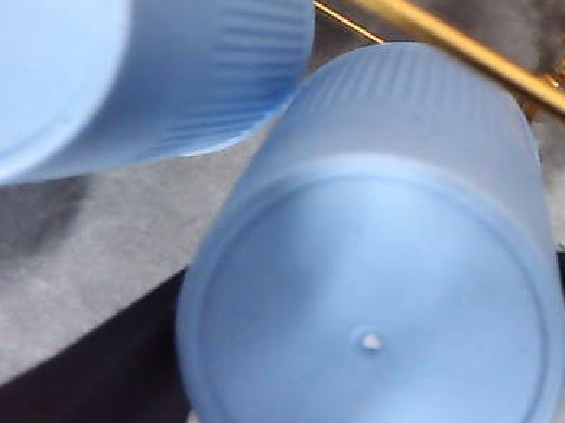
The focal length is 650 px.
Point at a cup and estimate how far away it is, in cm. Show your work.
Location: (376, 319)
Edges: (195, 256), (555, 256)
Size in pixels = 555 - 195 = 360 px
Actual size ≈ 5.0 cm
Distance = focal length · actual size / size in pixels = 650 · 5.0 / 360 = 9.0 cm
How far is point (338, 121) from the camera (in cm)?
10.0
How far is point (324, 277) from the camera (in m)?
0.09
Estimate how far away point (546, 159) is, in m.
0.23
